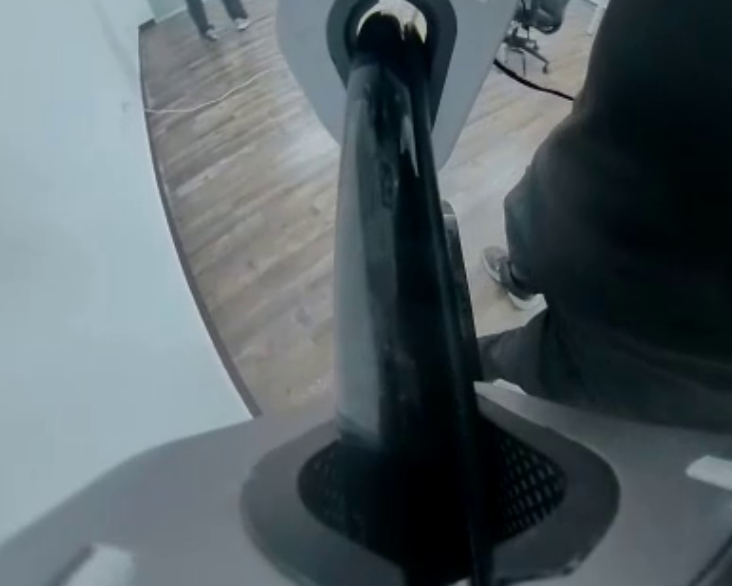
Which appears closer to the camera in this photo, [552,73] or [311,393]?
[311,393]

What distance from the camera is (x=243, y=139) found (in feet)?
4.58

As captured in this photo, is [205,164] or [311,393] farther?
[205,164]

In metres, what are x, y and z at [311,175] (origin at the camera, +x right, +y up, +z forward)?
(-0.263, 0.534, 1.259)

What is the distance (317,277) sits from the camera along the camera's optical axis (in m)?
1.08

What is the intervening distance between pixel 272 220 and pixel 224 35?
8.107 feet

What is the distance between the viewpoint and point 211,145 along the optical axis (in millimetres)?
1409

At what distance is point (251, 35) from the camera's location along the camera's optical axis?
1937 millimetres

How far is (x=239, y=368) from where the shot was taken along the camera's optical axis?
39.18 inches

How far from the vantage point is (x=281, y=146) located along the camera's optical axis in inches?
52.95

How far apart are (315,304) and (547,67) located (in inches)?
89.07

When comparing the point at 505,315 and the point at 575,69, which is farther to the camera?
the point at 575,69

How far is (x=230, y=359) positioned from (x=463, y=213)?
3.477 ft

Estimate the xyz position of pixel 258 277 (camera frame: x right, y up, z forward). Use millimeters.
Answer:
(-415, 52, 1108)

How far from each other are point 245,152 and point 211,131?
14.17 inches

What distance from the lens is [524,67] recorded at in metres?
1.47

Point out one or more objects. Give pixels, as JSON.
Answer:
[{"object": "bar", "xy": [397, 298]}]

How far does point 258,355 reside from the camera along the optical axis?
3.293 feet
